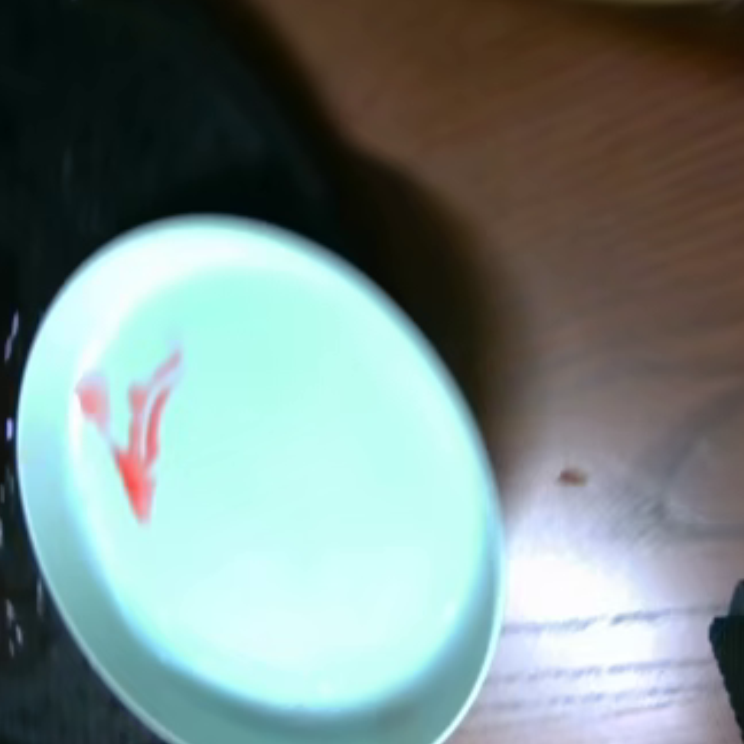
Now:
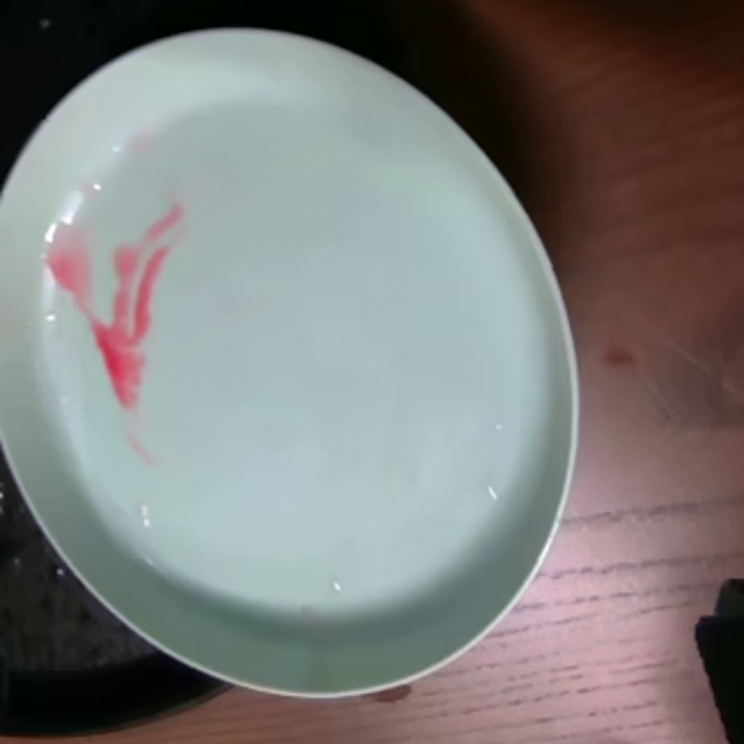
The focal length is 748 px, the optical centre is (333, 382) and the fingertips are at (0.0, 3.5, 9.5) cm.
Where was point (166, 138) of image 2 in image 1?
[170, 298]
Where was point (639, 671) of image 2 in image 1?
out of view
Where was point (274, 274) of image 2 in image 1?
[260, 411]
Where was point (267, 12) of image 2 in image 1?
[241, 199]
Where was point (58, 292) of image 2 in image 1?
[84, 420]
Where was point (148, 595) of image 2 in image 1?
[162, 688]
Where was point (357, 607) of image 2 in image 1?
[342, 707]
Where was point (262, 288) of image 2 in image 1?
[251, 423]
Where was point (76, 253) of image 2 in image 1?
[98, 388]
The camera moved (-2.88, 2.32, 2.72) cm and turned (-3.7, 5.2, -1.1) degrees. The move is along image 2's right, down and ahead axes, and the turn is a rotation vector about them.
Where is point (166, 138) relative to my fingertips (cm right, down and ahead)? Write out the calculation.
Same point in image 1: (170, 298)
Lens distortion: small
Without the rotation = (170, 298) rotated by (3.7, -5.2, 1.1) degrees = (97, 242)
Shift in y = 242 - 138 = 104 px
Pixels from centre = 242 - 382 = -140 px
Depth = (focal length * move down - pixels from centre * move ahead) / shift = (748 * 2.32 - (-140) * 2.72) / 104 = (1735.36 - (-380.8)) / 104 = 2116.16 / 104 = 20.3 cm
Right of the camera = (x - centre x) * depth / focal length = (166 - 333) * 20.3 / 748 = -4.5 cm
Down from the camera = (y - centre y) * depth / focal length = (138 - 382) * 20.3 / 748 = -6.6 cm
From the fingertips = (right, down, depth) - fingertips = (-4.5, -6.6, 20.3) - (0.0, 3.5, 9.5) = (-4.5, -10.1, 10.8) cm
If I closed now, would that point be between the fingertips? no
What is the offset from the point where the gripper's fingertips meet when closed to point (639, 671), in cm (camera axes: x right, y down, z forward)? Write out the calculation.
Same point in image 1: out of view, so can't triangulate
Estimated depth ~ 24.3 cm
Right of the camera = (x - centre x) * depth / focal length = (639 - 333) * 24.3 / 748 = 9.9 cm
Down from the camera = (y - centre y) * depth / focal length = (671 - 382) * 24.3 / 748 = 9.4 cm
From the fingertips = (right, down, depth) - fingertips = (9.9, 9.4, 24.3) - (0.0, 3.5, 9.5) = (9.9, 5.9, 14.8) cm
If I closed now, would that point be between the fingertips? no
